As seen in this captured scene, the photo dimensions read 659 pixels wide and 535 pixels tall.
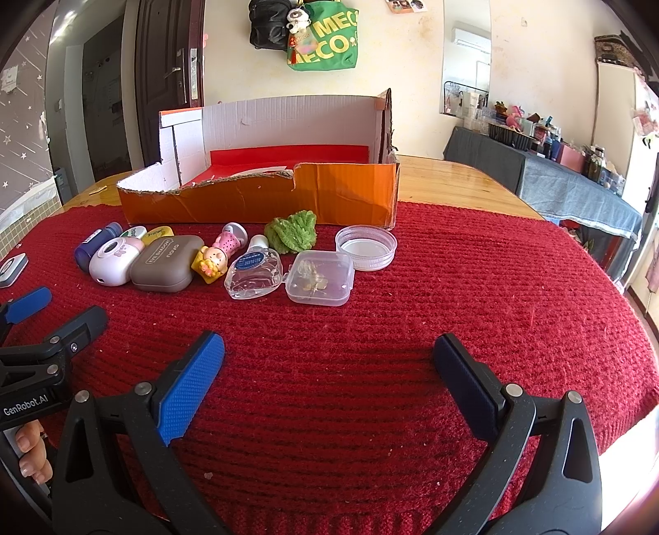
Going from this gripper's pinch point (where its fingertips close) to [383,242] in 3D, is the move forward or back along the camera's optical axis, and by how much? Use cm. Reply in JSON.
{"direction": "forward", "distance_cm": 4.1}

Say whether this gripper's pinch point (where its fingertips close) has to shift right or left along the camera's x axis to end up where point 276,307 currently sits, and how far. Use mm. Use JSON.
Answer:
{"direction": "left", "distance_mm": 29}

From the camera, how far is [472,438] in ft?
0.233

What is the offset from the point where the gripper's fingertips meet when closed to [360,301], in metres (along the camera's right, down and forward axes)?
(0.017, -0.015, 0.008)

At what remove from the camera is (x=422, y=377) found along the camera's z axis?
0.098 meters

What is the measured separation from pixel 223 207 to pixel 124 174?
562mm

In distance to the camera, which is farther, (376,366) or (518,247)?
(518,247)

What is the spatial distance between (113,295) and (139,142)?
1774mm

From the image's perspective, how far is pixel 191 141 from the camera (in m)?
0.316

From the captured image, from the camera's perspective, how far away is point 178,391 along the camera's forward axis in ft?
0.211

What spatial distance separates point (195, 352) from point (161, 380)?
0.066ft

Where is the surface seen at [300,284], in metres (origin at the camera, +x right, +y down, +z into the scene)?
(-0.014, 0.012, 0.134)

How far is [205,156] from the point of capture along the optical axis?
36.5 cm

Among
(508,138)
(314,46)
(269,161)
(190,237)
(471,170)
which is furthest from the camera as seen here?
(314,46)

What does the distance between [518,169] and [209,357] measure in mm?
934

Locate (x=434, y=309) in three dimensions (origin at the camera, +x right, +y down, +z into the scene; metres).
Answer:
(0.059, 0.026, 0.131)

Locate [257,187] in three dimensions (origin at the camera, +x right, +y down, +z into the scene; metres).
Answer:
(-0.049, -0.052, 0.167)

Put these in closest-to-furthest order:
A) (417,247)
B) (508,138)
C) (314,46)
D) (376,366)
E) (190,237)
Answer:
(376,366) < (190,237) < (417,247) < (508,138) < (314,46)

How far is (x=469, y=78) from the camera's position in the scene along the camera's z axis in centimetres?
95.1

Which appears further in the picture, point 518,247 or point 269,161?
point 269,161

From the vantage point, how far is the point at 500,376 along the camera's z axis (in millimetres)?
93

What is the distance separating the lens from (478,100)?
968 mm

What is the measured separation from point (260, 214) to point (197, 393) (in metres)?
0.150

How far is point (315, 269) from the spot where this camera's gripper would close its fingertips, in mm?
35

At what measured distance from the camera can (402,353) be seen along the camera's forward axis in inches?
4.30

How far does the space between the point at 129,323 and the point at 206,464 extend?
3.88 inches

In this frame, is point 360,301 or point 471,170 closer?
point 360,301
